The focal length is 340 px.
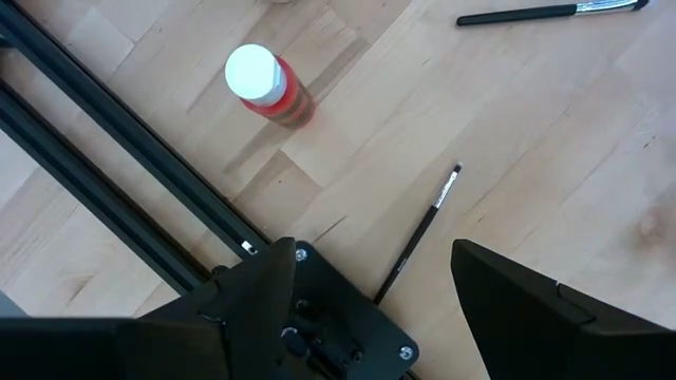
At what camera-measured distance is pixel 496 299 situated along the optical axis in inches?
3.16

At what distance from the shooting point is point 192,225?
0.278m

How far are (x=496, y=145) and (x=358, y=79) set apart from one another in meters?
0.117

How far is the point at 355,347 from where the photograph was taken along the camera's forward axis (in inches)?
9.35

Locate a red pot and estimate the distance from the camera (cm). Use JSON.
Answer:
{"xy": [268, 86], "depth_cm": 16.8}

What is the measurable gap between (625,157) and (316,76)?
0.794 feet

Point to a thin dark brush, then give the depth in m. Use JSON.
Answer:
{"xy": [416, 238], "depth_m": 0.266}

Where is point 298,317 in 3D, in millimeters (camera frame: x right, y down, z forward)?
(-30, 88, 243)

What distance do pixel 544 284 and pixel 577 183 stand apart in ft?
0.755

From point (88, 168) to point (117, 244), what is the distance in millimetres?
65

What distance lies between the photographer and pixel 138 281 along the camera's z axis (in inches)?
11.15

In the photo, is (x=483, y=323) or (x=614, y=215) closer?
(x=483, y=323)

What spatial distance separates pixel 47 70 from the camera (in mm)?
259

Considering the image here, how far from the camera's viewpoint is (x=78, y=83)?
258mm

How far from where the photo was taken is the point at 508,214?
26.3 cm

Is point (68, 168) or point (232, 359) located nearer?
point (232, 359)

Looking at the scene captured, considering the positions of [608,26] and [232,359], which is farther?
[608,26]

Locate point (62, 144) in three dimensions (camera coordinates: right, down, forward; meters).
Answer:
(-0.220, -0.039, 0.267)

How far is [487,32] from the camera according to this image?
0.254 m
